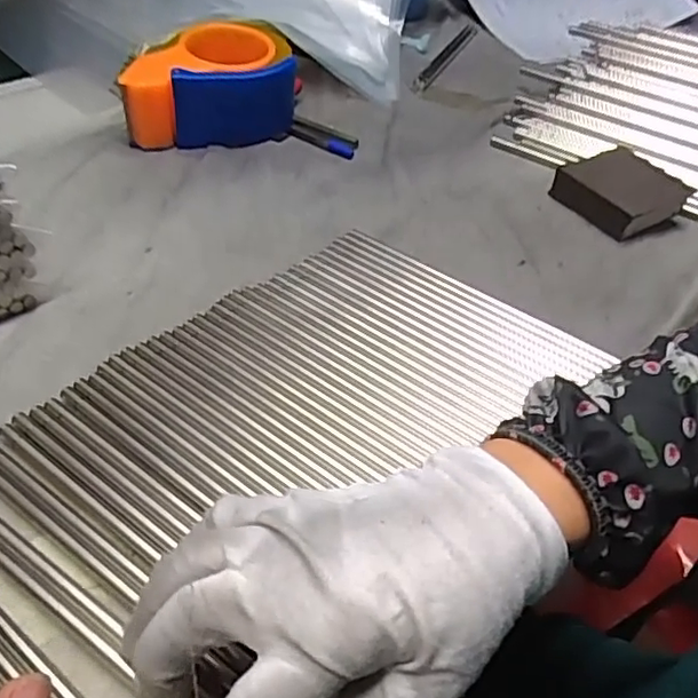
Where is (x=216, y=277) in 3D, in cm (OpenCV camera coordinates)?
(-8.4, -4.4, 42.1)

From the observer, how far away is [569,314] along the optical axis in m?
0.438

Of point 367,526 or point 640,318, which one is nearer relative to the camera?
point 367,526

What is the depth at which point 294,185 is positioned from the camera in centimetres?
52.6

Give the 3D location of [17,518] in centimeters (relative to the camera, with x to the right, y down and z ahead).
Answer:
(-14.3, 7.3, 27.4)

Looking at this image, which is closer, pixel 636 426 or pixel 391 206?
pixel 636 426

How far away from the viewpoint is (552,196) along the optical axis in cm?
55.4

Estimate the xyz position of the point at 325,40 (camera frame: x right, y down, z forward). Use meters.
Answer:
(-0.023, -0.287, 0.651)

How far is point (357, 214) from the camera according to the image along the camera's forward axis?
491 mm

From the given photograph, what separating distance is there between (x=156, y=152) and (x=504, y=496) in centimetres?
43.4

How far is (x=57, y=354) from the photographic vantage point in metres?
0.356

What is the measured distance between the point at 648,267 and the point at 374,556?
37.8cm

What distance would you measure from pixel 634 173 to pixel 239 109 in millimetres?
319

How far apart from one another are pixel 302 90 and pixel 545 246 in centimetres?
28.8

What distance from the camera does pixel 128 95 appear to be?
51.7 cm

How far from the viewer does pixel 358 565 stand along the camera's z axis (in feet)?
0.674

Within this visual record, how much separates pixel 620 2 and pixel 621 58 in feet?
0.615

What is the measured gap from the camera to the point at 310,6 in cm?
67.6

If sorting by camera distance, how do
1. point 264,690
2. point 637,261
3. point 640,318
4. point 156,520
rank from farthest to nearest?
point 637,261
point 640,318
point 156,520
point 264,690

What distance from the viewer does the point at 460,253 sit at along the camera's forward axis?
18.65 inches

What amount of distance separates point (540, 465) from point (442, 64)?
2.092 ft

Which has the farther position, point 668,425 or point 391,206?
point 391,206

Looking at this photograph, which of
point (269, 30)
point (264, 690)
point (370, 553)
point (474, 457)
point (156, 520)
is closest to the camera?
point (264, 690)
